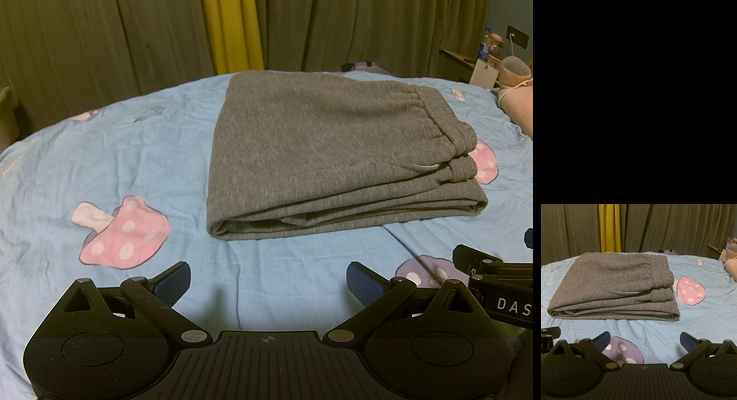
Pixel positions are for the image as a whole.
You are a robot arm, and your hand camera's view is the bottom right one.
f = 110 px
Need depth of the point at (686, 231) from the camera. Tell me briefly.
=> 92.2cm or so.
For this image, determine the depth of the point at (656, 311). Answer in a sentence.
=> I'd estimate 22.7cm.
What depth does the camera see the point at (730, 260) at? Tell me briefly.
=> Somewhere near 39.2cm.
